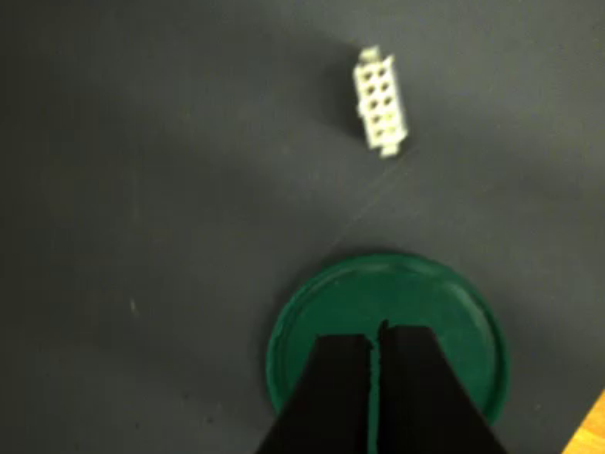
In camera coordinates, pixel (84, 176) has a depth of 29 centimeters.
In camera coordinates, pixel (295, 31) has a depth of 28 centimeters.
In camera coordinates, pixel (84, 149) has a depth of 29 centimeters.
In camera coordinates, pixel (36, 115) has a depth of 29 centimeters.
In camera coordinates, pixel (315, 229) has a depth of 29 centimeters.
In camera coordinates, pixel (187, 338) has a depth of 30 centimeters.
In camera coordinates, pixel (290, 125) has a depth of 28 centimeters.
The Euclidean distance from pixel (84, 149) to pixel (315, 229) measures 7 centimeters.
